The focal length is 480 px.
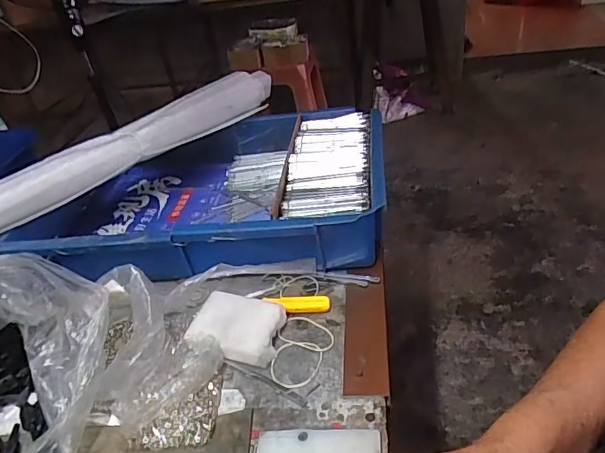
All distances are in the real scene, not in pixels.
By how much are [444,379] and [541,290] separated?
37.3cm

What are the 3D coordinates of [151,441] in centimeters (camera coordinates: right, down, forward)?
(-12.0, 17.2, 39.2)

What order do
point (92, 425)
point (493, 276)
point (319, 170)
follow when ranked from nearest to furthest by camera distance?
1. point (92, 425)
2. point (319, 170)
3. point (493, 276)

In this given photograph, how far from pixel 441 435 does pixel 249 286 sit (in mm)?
695

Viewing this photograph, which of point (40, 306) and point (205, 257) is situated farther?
point (205, 257)

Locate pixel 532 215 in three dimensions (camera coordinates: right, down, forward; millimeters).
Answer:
(708, -35, 1448)

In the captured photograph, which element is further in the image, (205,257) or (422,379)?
(422,379)

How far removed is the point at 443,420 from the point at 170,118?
829mm

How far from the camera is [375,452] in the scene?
34.8 cm

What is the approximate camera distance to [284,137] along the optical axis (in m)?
0.71

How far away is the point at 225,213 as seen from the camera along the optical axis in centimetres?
64.6

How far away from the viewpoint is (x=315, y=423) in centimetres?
38.3

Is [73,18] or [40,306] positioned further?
[73,18]

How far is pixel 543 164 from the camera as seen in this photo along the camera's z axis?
63.15 inches

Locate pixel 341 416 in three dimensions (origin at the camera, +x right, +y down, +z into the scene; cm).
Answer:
(3.1, 15.2, 38.5)

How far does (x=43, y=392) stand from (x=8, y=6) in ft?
6.04

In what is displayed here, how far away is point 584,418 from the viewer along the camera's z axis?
0.30 m

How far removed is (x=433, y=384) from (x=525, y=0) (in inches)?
87.61

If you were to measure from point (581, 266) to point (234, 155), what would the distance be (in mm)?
1019

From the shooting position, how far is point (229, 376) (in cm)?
43.7

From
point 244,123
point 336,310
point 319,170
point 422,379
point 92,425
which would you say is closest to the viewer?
point 92,425

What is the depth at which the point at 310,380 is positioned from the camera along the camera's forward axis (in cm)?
41.8

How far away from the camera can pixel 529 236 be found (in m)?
1.38
